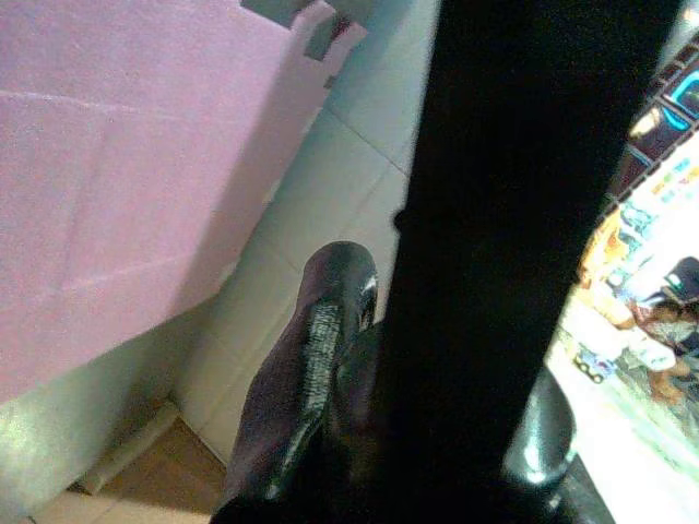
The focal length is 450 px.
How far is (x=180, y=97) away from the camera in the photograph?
0.329 metres

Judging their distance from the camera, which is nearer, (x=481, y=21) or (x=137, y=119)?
(x=481, y=21)

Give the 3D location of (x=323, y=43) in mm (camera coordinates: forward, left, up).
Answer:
(460, 30, 222)

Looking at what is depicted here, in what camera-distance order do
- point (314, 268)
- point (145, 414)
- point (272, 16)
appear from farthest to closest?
point (145, 414), point (272, 16), point (314, 268)

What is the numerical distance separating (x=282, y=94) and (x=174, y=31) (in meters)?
0.177

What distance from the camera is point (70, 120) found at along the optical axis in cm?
26.1

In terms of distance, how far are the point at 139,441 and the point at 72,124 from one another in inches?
28.52

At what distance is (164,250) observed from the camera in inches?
18.00

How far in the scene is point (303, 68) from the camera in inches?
17.95

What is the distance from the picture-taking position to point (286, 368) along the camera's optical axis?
0.064 meters

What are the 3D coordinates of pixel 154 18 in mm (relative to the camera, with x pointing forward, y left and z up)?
(265, 118, 143)

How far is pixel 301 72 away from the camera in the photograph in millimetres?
460

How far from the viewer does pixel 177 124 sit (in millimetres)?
346

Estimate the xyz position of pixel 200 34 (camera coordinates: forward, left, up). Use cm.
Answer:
(30.5, 10.5, 15.4)

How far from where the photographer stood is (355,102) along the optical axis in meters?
0.593

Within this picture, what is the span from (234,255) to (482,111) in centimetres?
61.8

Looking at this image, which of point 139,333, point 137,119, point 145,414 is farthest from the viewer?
point 145,414

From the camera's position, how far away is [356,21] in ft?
1.619

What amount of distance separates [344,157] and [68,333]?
0.390 metres

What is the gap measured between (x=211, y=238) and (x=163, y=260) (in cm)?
7.7

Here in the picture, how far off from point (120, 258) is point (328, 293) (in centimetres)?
37.9

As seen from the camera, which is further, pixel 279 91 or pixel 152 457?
pixel 152 457
